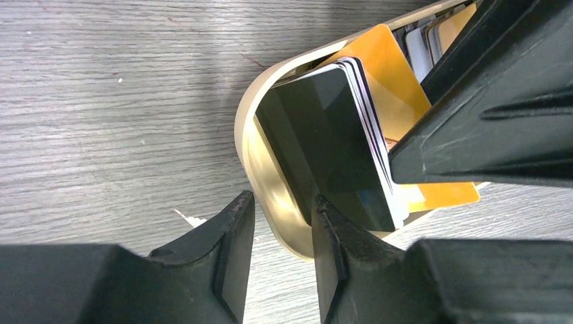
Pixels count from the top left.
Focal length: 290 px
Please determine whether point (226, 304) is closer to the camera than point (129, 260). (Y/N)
N
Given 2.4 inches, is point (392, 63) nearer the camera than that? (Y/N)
N
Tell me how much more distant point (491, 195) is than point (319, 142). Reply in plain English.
About 3.8 inches further away.
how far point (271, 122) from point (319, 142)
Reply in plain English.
The distance is about 1.1 inches.
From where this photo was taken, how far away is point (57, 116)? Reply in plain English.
5.2 inches.
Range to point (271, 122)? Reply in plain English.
It's 5.7 inches away.
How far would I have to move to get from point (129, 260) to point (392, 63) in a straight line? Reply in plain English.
Close to 4.2 inches.
